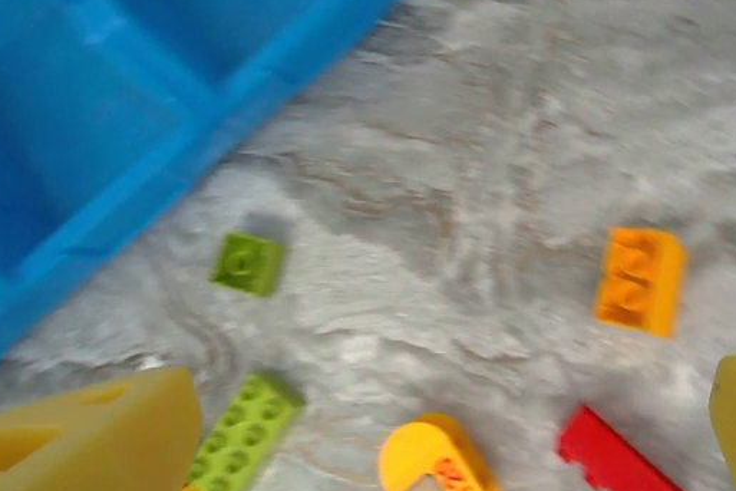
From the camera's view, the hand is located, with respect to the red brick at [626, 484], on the left.
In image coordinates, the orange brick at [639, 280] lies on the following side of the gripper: right.
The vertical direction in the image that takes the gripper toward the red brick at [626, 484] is down.
